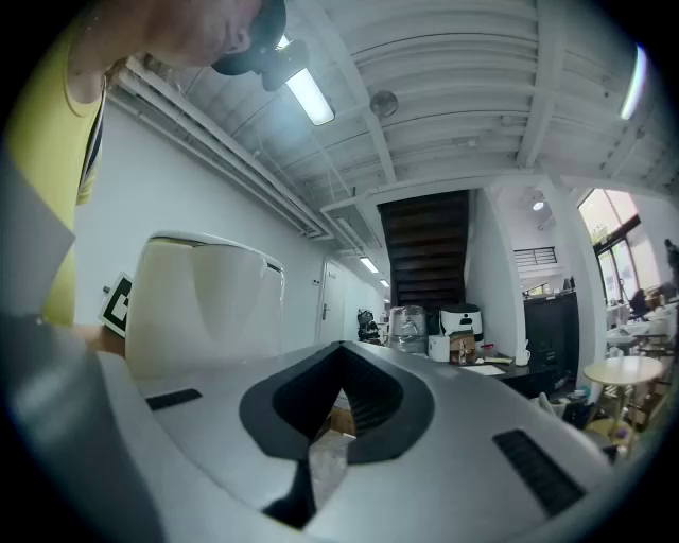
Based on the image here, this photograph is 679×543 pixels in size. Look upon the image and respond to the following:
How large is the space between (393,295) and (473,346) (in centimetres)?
195.8

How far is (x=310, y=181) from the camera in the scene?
203.9 centimetres

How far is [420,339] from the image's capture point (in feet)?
6.674

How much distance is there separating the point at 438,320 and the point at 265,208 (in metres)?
3.389

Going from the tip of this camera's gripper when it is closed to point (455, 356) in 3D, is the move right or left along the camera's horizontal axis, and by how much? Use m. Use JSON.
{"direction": "right", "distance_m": 1.334}

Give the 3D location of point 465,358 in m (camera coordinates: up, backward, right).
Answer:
(-0.721, -0.975, 0.974)

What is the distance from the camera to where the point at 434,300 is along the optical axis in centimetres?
305.2

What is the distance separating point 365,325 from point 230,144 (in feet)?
15.711

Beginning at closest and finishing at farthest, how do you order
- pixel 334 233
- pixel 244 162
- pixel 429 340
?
1. pixel 244 162
2. pixel 429 340
3. pixel 334 233

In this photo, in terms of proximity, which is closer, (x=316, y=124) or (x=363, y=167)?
(x=316, y=124)

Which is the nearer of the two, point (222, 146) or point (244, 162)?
point (222, 146)

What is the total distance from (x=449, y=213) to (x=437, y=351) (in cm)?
185.8

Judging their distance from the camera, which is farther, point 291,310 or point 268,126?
point 291,310

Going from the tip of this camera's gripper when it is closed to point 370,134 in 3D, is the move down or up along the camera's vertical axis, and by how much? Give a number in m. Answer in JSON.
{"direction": "up", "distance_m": 1.300}

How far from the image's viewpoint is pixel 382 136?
1226 millimetres

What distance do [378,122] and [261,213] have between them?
185.4 centimetres

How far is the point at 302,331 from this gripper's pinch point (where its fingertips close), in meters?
2.740

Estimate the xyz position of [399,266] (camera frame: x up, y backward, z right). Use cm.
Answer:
(1.7, -281.2, 105.0)

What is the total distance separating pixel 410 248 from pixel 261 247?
2316 millimetres

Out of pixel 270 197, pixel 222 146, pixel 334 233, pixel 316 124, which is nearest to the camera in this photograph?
pixel 316 124

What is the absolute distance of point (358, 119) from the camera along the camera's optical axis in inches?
47.35

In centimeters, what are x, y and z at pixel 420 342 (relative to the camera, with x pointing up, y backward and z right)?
(-105.8, -202.3, 112.3)

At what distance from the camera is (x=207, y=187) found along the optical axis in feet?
4.663

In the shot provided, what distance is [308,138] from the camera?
55.61 inches

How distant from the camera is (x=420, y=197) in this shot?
2001 millimetres

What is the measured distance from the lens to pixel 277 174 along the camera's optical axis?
6.218 ft

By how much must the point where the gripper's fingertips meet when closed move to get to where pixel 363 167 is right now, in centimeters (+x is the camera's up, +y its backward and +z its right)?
(128.9, -166.2, 27.4)
